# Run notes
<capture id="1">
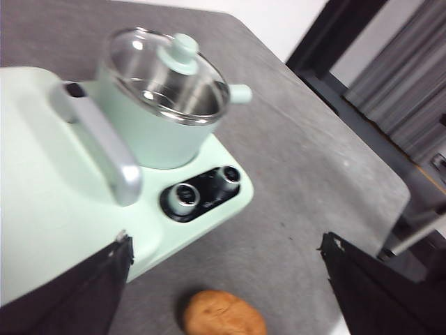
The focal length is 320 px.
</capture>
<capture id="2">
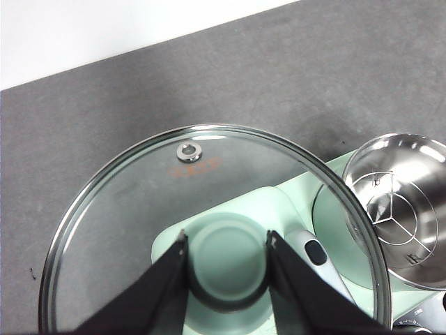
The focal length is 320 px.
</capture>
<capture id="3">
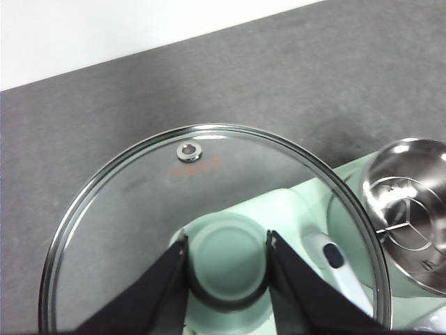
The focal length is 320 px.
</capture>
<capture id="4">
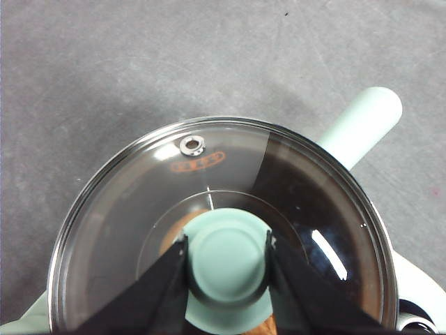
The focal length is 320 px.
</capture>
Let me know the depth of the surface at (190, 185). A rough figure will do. Around 18 cm
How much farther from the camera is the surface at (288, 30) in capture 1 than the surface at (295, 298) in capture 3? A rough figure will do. 137 cm
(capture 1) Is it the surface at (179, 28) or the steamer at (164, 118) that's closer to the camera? The steamer at (164, 118)
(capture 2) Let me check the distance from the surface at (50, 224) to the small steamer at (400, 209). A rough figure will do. Around 44 cm
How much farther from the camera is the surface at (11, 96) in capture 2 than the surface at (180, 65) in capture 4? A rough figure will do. 12 cm
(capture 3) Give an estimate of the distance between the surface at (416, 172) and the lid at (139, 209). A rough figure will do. Around 32 cm
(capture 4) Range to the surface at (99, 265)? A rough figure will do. Around 15 cm
